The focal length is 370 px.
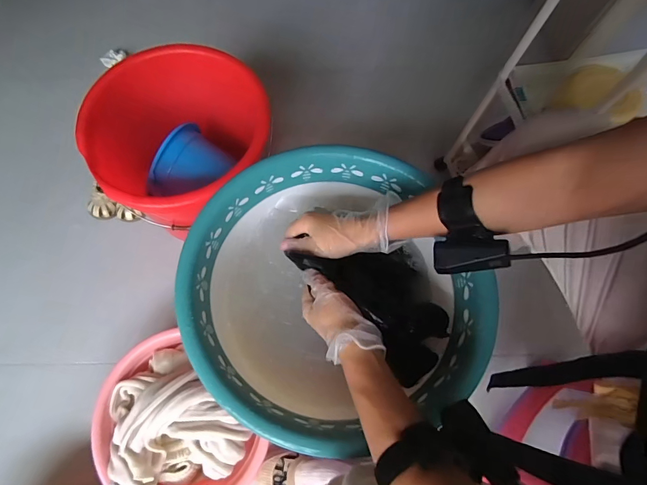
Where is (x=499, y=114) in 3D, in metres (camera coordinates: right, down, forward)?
(0.435, -0.320, 0.976)

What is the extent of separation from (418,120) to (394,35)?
31.21 inches

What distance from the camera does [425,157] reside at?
140.5cm

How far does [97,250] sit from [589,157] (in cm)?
91.2

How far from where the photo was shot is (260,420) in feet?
1.272

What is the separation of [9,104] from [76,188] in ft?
1.150

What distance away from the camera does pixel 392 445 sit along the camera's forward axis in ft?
1.012

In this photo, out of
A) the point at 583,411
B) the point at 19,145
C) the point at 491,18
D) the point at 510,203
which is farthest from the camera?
the point at 491,18

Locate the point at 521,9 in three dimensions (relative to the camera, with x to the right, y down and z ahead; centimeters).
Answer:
(59.2, -70.3, 118.5)

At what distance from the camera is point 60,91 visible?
982 mm

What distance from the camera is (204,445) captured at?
0.571 meters

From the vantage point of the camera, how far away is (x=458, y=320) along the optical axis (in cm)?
48.4

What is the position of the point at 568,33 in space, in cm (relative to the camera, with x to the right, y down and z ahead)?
(63.4, -54.8, 103.9)

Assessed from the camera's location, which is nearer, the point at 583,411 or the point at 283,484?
the point at 583,411

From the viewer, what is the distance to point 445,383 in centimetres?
43.1

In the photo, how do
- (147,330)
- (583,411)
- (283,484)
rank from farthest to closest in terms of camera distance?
(147,330) > (283,484) > (583,411)

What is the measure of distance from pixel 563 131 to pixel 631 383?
274 millimetres

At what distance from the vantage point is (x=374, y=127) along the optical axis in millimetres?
1374

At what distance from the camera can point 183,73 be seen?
69.5cm

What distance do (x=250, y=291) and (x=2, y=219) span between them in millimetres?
777

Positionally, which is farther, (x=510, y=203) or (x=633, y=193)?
(x=510, y=203)

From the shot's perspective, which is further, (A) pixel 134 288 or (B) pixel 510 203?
(A) pixel 134 288

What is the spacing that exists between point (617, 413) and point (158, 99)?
0.845 meters
